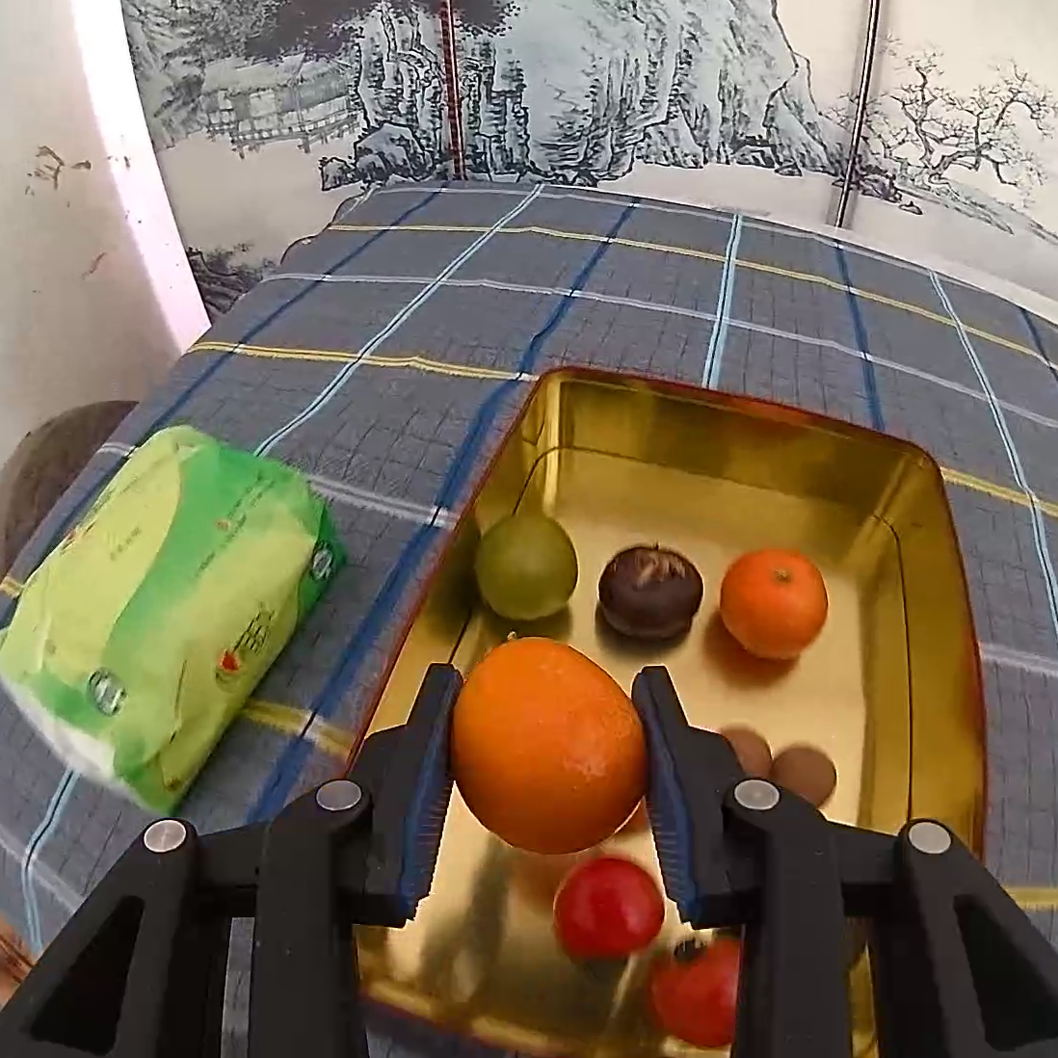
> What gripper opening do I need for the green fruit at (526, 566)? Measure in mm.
36 mm
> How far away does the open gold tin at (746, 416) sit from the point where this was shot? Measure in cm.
23.8 cm
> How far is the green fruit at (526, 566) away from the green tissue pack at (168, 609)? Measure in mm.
123 mm
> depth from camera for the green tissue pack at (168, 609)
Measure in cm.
16.4 cm
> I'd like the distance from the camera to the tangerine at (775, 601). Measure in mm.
191 mm
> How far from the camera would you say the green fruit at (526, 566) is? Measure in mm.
202 mm
